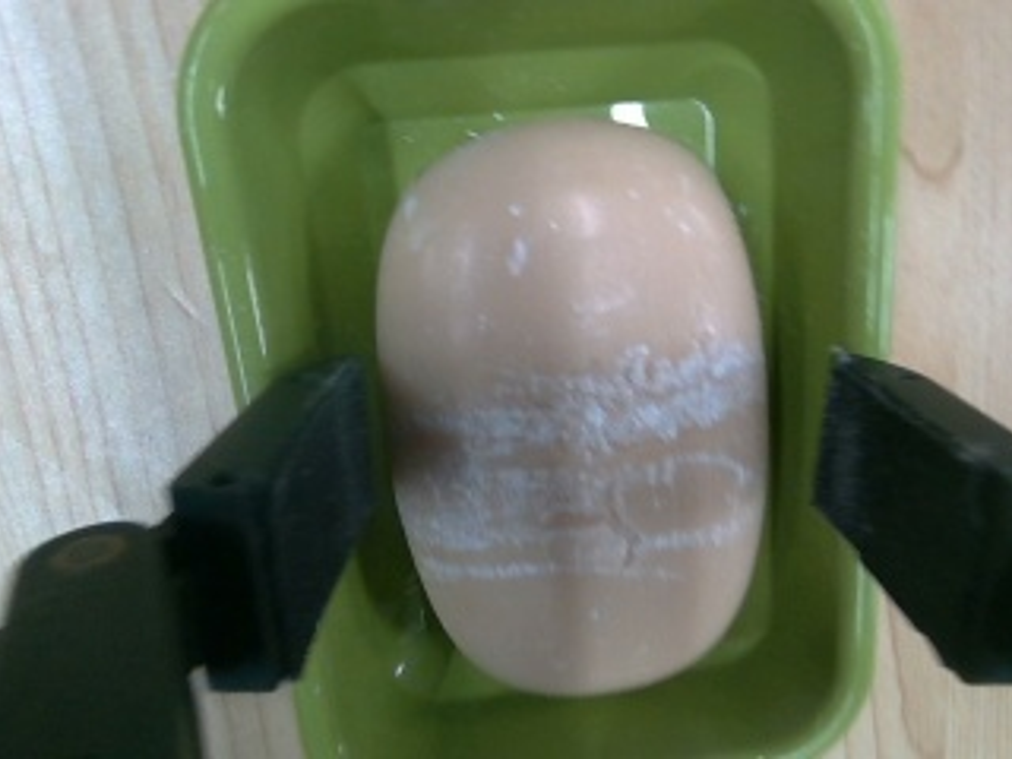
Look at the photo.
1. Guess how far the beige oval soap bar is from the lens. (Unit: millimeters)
I'd estimate 83 mm.
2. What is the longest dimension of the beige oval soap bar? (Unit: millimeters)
Roughly 77 mm at its longest.
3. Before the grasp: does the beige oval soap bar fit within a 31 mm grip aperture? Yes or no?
no
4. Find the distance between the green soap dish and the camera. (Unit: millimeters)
About 105 mm from the camera.
